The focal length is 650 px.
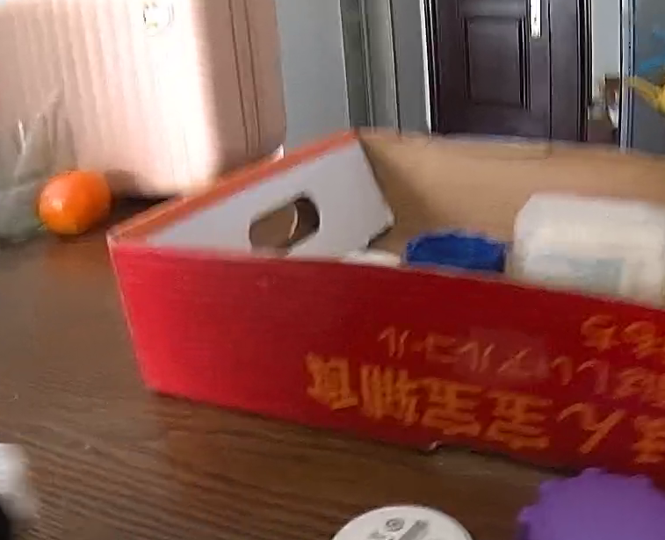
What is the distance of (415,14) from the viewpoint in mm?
4486

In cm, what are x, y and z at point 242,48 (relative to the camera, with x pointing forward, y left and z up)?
(56.5, 8.0, 20.3)

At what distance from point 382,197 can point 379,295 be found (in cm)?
24.4

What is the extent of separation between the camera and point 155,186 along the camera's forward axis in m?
0.58

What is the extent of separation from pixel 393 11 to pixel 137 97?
3.92 m

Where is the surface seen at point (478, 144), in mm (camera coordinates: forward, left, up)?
(397, -89, 81)

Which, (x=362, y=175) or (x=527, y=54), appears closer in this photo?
(x=362, y=175)

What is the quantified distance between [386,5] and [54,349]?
4.10m

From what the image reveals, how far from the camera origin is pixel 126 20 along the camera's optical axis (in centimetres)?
52.5

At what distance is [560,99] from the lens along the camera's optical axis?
14.472 feet

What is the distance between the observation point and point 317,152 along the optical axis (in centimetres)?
38.7

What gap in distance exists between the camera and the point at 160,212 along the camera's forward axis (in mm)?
276

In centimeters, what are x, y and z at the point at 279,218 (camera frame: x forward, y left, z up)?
(35.1, 2.8, 2.8)

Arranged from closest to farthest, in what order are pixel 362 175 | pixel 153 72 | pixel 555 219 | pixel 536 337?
pixel 536 337 < pixel 555 219 < pixel 362 175 < pixel 153 72

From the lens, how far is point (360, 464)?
0.713 ft

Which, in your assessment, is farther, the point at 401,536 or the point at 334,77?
the point at 334,77

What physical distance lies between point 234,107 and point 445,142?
22.9 cm

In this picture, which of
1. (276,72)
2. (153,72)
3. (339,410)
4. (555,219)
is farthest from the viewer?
(276,72)

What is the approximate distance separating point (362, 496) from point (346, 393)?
0.123ft

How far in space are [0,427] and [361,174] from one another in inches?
10.41

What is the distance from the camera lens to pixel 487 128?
4709 millimetres

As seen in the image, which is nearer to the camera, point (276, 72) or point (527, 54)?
point (276, 72)

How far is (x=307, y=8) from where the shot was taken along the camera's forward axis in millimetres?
3039
